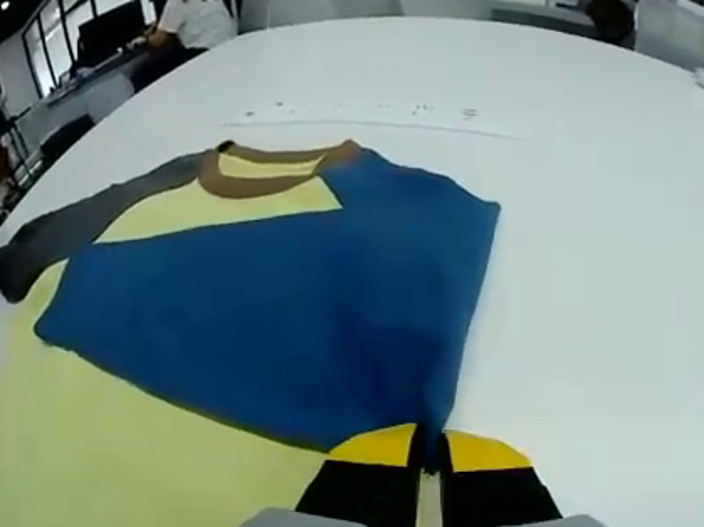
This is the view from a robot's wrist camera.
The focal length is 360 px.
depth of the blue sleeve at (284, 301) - 6.4 inches.
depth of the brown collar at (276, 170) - 10.1 inches.
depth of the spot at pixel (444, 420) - 4.5 inches.
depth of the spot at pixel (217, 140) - 12.9 inches.
